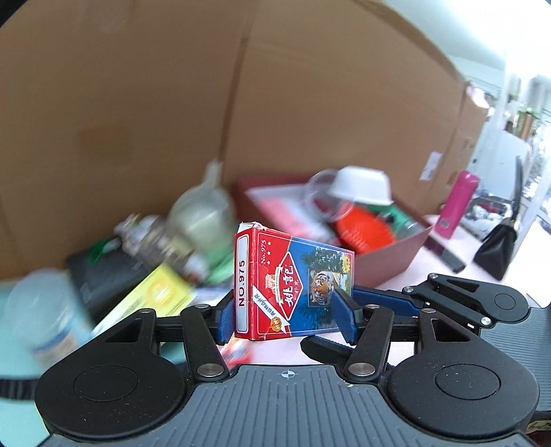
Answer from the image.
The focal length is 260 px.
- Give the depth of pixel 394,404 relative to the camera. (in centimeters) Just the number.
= 4.8
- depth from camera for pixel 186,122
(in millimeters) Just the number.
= 280
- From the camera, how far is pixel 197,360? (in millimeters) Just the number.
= 65
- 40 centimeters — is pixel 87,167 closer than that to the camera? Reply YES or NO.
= YES
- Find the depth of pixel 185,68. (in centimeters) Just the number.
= 23.7
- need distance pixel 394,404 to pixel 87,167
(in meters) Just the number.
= 0.347
